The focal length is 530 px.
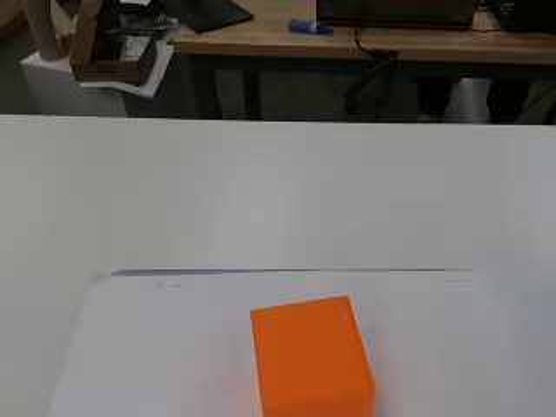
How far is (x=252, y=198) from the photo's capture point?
25.34 inches

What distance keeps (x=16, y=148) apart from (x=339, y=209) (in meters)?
0.464

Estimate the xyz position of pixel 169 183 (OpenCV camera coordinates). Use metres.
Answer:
(-0.142, -0.032, 0.673)

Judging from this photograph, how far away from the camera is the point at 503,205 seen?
0.616 metres

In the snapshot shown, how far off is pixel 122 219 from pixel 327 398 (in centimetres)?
45.6

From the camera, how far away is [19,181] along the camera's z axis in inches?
27.17

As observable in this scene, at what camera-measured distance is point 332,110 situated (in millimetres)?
2408

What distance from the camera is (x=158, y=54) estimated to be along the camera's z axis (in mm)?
1675

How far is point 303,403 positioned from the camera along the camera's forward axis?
0.225 metres

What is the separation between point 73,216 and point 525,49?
0.985 meters

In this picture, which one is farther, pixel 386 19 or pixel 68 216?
pixel 386 19

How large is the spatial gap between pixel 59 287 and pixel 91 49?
1111mm

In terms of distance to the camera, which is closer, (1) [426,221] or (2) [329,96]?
(1) [426,221]

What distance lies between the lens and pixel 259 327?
0.824ft

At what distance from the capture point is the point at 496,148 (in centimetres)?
69.3

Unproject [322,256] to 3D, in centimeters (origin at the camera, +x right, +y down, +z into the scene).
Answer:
(4.5, 5.2, 57.1)

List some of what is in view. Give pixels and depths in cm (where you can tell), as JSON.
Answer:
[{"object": "cube", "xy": [311, 357], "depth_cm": 23.9}, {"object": "top book", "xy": [157, 346]}]

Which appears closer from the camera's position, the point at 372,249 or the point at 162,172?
the point at 372,249
